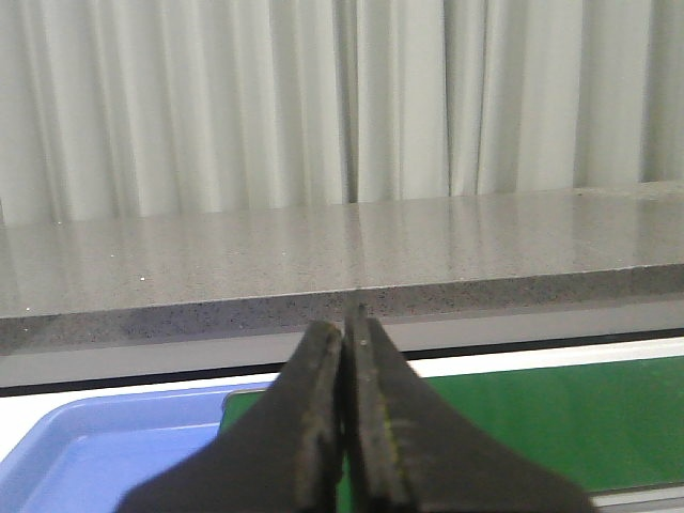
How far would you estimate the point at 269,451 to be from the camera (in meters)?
0.068

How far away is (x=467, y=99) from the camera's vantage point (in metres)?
1.158

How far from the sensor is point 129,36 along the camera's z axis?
3.552 feet

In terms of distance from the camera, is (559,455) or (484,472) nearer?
(484,472)

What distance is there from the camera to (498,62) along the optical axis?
1.143 metres

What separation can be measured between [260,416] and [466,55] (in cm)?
117.5

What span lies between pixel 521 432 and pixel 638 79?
1072 mm

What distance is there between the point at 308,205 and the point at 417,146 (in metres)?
0.283

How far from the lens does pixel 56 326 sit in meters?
0.587

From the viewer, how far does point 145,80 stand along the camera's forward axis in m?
1.110

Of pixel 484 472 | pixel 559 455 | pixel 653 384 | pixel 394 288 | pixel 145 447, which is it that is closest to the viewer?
pixel 484 472

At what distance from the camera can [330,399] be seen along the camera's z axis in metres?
0.090

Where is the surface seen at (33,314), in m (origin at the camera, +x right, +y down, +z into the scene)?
(-0.343, 0.091, 0.586)

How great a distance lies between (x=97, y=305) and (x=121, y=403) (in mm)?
140

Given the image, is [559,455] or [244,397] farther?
[244,397]

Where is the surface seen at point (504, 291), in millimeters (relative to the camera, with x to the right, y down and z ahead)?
(189, 68, 612)

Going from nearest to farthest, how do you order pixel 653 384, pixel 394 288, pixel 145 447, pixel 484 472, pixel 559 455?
pixel 484 472, pixel 559 455, pixel 653 384, pixel 145 447, pixel 394 288

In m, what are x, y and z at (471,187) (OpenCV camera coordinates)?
(0.297, -0.104, 1.210)

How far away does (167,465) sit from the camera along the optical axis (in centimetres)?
45.6

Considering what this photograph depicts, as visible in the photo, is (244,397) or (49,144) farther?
(49,144)

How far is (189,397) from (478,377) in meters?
0.276

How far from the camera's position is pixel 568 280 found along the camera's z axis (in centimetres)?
61.2

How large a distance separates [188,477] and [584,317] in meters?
0.651
